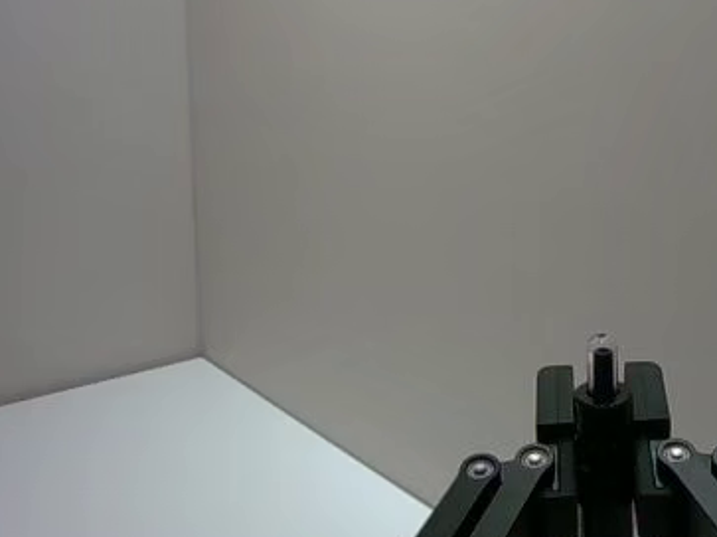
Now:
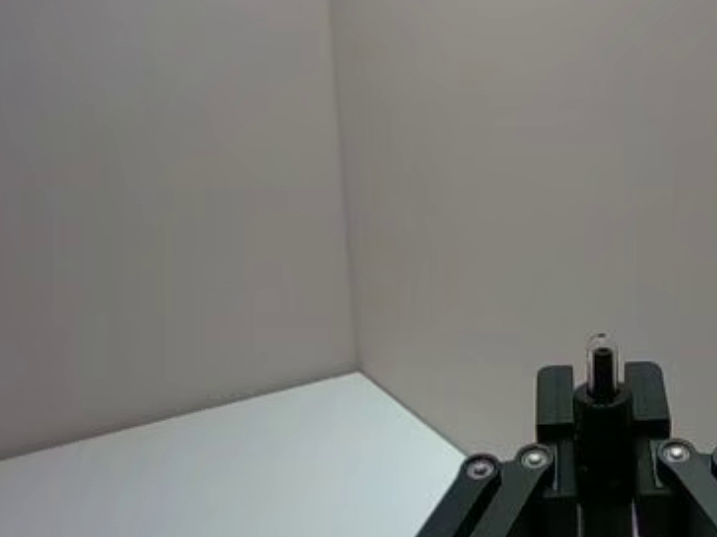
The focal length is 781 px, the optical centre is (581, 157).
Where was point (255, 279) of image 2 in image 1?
[100, 264]
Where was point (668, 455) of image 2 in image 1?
on the gripper
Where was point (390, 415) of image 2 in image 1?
[243, 401]
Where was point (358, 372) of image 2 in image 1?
[201, 357]
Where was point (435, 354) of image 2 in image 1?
[295, 341]
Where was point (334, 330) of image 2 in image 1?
[182, 317]
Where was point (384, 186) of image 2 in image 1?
[247, 176]
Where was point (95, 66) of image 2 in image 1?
out of view
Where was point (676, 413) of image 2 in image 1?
hidden
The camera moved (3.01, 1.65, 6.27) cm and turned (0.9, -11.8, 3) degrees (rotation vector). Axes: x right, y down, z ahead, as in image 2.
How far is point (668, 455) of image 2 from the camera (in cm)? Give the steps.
Same point in image 1: it moves with the camera, so can't triangulate
Depth: about 13.6 cm
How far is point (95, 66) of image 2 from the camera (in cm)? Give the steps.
Same point in image 1: out of view, so can't triangulate
Depth: about 76.6 cm
